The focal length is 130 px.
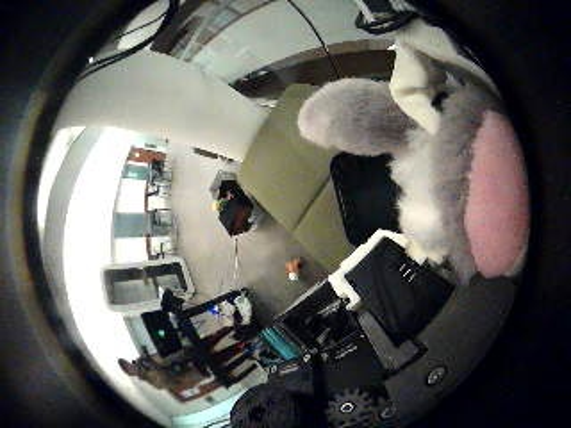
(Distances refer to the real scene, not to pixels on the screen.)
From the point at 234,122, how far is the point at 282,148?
0.444 meters

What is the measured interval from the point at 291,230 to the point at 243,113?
87.0 cm

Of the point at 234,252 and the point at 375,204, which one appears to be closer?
the point at 375,204

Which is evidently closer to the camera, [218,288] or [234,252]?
[234,252]

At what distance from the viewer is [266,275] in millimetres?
1301

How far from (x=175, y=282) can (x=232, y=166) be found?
3.434 meters

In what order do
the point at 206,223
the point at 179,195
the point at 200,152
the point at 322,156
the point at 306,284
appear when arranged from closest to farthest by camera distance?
the point at 322,156 → the point at 306,284 → the point at 200,152 → the point at 206,223 → the point at 179,195

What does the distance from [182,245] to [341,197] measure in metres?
3.868

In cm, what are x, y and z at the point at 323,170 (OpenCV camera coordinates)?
(17.8, -17.6, 55.6)

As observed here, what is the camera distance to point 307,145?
60.0cm

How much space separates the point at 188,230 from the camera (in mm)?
2654

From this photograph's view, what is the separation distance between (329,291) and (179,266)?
363.2 cm

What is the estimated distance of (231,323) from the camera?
1.069 m

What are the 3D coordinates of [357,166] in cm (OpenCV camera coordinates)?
(28.5, -16.8, 45.6)

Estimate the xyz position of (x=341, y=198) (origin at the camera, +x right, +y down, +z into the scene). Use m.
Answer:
(0.196, -0.040, 0.425)

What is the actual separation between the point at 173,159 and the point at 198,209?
3885 mm

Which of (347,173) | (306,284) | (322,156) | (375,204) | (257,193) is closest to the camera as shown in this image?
(375,204)

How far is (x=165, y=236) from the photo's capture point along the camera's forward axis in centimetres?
370.8

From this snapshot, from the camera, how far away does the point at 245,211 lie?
3.534 feet

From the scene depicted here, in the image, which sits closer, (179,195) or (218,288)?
(218,288)

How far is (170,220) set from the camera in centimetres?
384.6

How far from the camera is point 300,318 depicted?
26.64 inches

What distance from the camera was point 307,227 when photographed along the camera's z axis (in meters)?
0.595
